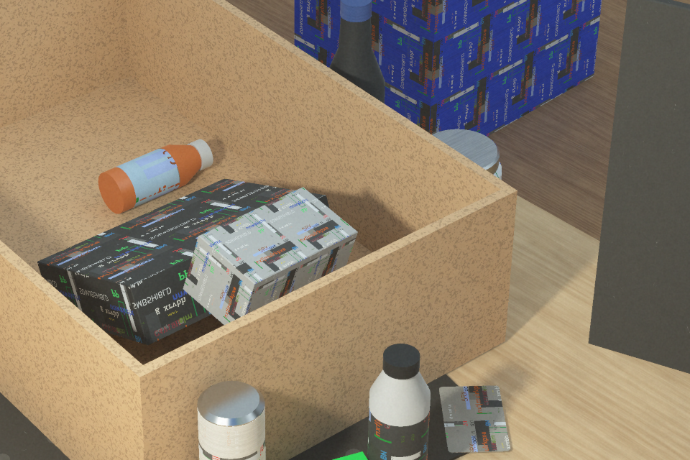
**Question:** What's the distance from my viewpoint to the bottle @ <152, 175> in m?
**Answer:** 1.97 meters

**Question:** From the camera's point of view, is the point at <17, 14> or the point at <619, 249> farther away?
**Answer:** the point at <17, 14>

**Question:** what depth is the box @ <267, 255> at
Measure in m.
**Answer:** 1.66 meters

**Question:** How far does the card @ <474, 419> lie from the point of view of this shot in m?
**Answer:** 1.74 meters

